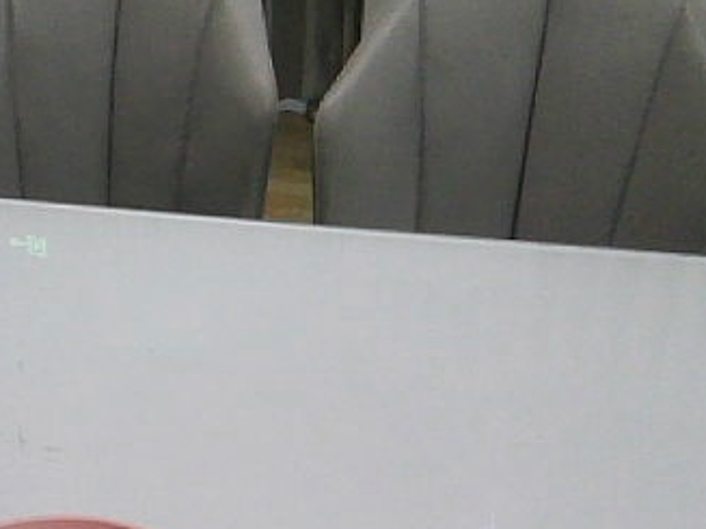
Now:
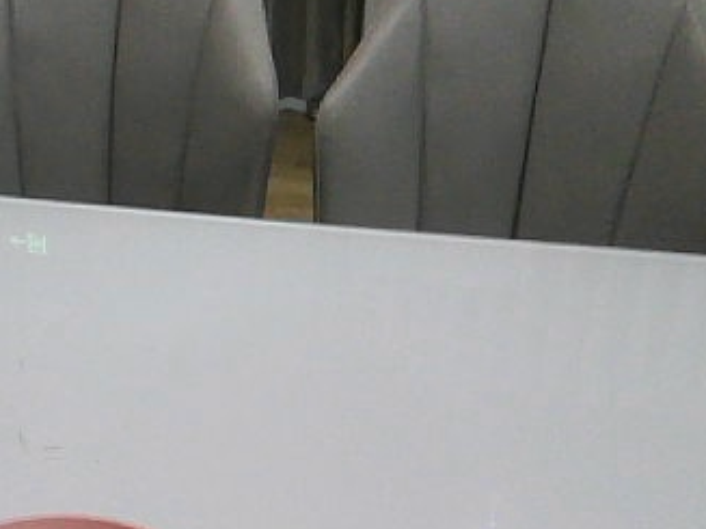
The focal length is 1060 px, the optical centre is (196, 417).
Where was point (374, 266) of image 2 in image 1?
[373, 267]
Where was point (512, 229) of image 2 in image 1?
[511, 230]
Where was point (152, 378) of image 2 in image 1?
[152, 380]
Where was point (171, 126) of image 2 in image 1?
[170, 128]
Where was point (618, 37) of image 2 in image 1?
[616, 39]
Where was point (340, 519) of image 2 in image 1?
[339, 520]
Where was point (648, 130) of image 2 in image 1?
[647, 131]
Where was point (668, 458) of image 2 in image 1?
[667, 459]
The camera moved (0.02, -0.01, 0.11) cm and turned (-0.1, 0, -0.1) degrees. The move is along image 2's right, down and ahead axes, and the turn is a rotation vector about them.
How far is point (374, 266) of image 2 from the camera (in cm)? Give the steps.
Match in image 1: (373, 267)
Lens distortion: small
Corrected for the turn = (373, 267) rotated by (0.1, 0, 0.1) degrees = (373, 265)
Disparity in x = 373 - 374 = -1 px, too small to triangulate
Depth by eye: about 82.8 cm
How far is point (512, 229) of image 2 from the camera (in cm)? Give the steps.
Match in image 1: (511, 230)
Lens distortion: small
Corrected for the turn = (511, 230) rotated by (0.1, 0, 0.1) degrees = (511, 229)
Disparity in x = 511 - 512 = -1 px, too small to triangulate
Depth by eye: about 129.2 cm
